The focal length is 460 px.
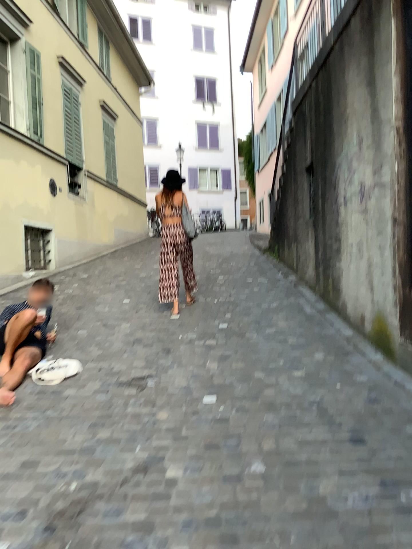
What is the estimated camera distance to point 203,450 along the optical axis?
2447mm

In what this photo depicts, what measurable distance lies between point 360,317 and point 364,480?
2095 mm

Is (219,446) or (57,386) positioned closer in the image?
(219,446)

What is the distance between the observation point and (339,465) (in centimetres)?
232

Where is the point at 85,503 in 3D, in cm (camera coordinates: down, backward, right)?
(104, -201, -52)

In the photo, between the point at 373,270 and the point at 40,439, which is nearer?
the point at 40,439

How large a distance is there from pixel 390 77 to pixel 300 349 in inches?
90.9

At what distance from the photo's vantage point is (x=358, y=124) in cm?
418

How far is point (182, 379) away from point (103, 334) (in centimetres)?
134

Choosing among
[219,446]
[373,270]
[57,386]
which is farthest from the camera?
[373,270]

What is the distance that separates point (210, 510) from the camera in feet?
6.49

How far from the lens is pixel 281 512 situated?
1.95 m

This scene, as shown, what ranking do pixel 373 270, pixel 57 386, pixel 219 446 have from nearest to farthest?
pixel 219 446 → pixel 57 386 → pixel 373 270

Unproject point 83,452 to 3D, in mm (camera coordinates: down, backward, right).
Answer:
(975, -2418, -643)

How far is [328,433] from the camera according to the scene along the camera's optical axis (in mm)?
2646

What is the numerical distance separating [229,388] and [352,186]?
228 cm

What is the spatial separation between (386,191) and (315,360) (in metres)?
1.48

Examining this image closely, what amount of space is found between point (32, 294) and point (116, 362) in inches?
42.4

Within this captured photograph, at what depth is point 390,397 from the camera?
309 cm

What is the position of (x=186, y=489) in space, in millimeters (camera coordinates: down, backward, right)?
(1024, -2119, -86)

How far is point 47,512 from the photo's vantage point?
1941mm

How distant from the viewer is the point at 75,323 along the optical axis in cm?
478
